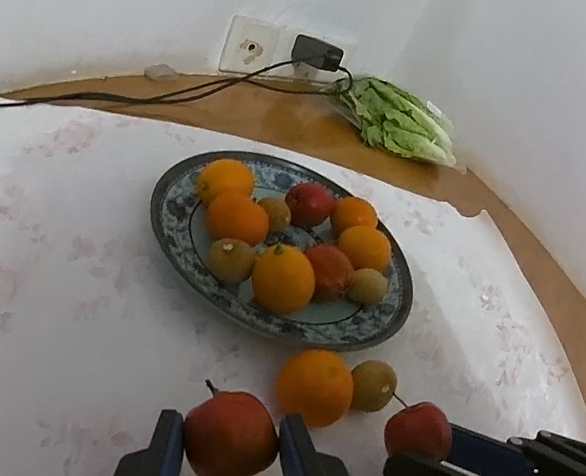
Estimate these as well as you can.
Question: Estimate the distance that separates the surface at (468, 143) and the red apple at pixel (230, 447). [centimetres] Answer in a sentence.
Answer: The vector from the surface at (468, 143) to the red apple at pixel (230, 447) has a length of 74.6 cm.

Question: Looking at this photo, what's the depth of the red apple at pixel (230, 447) in centimetres? Answer in a sentence.
Answer: Looking through the camera, the red apple at pixel (230, 447) is about 9.7 cm away.

Question: Give me the depth of the surface at (307, 51). [centimetres] Answer in a sentence.
Answer: In camera coordinates, the surface at (307, 51) has a depth of 53.6 cm.

Question: Camera-to-surface at (76, 55) range in centimetres? Answer in a sentence.
Answer: Seen from the camera, the surface at (76, 55) lies at a depth of 34.7 cm.

Question: Straight-line distance, the surface at (161, 64) to the surface at (326, 335) in centimetres? Answer in a sentence.
Answer: As the crow flies, the surface at (161, 64) to the surface at (326, 335) is 40.8 cm.

Question: How much further from the camera does the surface at (161, 64) appear to be than the surface at (326, 335) in centimetres? Answer in a sentence.
Answer: The surface at (161, 64) sits deeper in the scene than the surface at (326, 335), by 23.9 cm.

